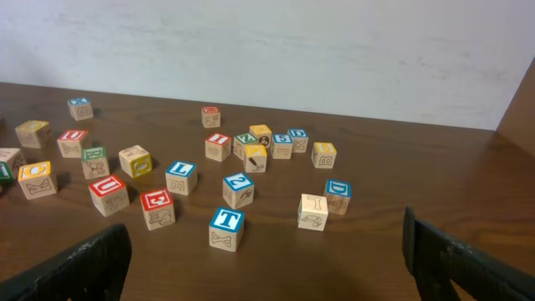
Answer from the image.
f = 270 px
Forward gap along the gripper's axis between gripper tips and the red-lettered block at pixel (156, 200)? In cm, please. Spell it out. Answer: Seventeen centimetres
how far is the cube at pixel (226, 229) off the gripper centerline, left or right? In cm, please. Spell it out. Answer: Four centimetres left
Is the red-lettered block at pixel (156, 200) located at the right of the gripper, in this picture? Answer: No
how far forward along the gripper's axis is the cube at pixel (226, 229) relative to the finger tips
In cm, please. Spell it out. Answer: Fourteen centimetres
